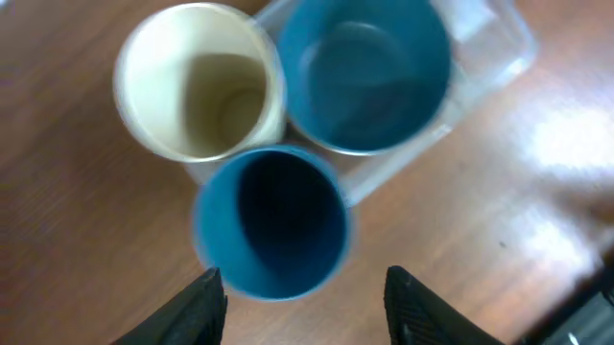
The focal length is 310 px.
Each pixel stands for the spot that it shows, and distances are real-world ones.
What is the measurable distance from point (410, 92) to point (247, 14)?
0.22m

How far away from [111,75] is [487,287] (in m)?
0.54

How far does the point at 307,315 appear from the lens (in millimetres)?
385

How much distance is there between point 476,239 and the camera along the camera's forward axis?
0.38 metres

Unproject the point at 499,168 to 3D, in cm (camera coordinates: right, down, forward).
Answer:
(23.4, -0.7, 38.0)

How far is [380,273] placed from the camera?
1.257 ft

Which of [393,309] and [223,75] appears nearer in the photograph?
[393,309]

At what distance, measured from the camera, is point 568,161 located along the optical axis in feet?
1.24

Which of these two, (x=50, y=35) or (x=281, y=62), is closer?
(x=281, y=62)

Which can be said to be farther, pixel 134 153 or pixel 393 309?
pixel 134 153

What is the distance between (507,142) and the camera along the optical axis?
0.38m

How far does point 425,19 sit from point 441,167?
0.17 metres

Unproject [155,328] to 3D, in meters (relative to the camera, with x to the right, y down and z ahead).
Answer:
(-0.030, 0.030, 0.060)

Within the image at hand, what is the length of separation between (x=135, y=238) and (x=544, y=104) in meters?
0.53

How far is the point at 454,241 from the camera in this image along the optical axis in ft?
1.25

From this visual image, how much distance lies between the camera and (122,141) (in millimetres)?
383

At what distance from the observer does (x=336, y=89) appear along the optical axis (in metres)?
0.35

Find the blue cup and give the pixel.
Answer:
(273, 222)
